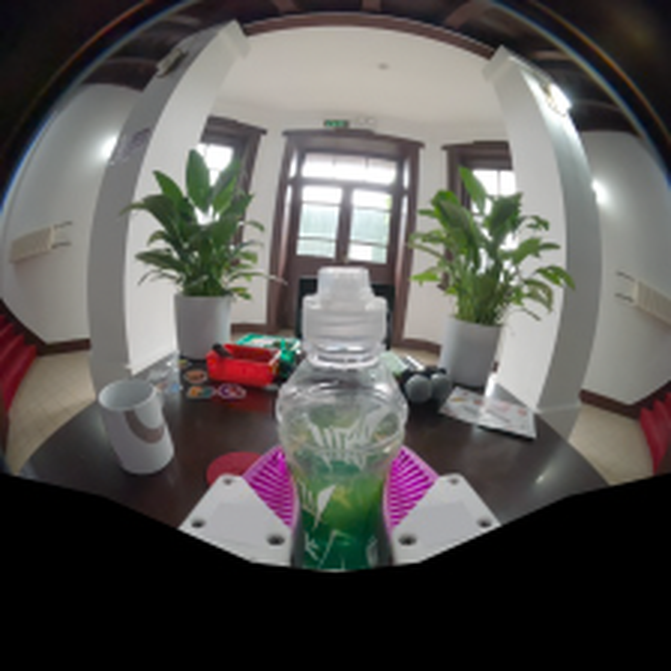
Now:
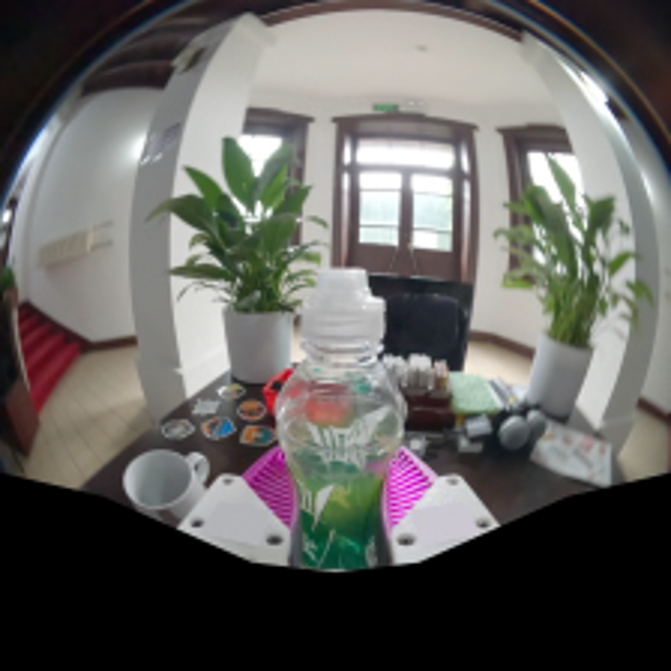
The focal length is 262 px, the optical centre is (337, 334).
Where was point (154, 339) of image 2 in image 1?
[106, 338]
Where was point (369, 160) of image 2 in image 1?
[314, 174]
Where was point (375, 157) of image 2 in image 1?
[320, 171]
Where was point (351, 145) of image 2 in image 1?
[298, 159]
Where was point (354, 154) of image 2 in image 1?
[300, 168]
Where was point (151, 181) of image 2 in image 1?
[116, 182]
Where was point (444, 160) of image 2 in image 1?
[386, 176]
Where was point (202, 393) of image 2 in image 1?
[154, 366]
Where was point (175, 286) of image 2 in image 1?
[127, 284]
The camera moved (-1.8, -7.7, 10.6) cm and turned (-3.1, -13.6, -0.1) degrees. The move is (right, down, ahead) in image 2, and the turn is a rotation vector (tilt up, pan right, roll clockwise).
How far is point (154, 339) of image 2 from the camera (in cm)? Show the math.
Match in image 1: (106, 338)
Lens distortion: too large to triangulate
Depth ~ 110.9 cm
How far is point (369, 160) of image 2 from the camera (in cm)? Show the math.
Match in image 1: (314, 174)
Lens distortion: too large to triangulate
Depth ~ 303.6 cm
